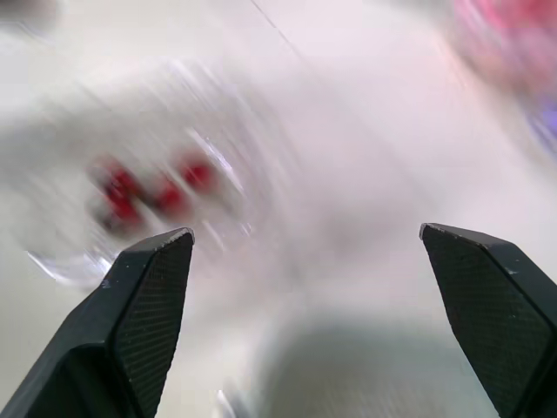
How far is the spot at pixel x=447, y=91 from me, looking through this camera? I need it in millimeters. A rough figure will do. Digits only. 396
What's the z-distance of the spot at pixel x=332, y=200 from the camera? I need it in millimeters. A rough figure will do. Digits only. 307
Looking at this photo, would you say the spot at pixel x=459, y=43 is nearer to the camera than the spot at pixel x=530, y=60? Write 1 for yes and 0 for no. 0
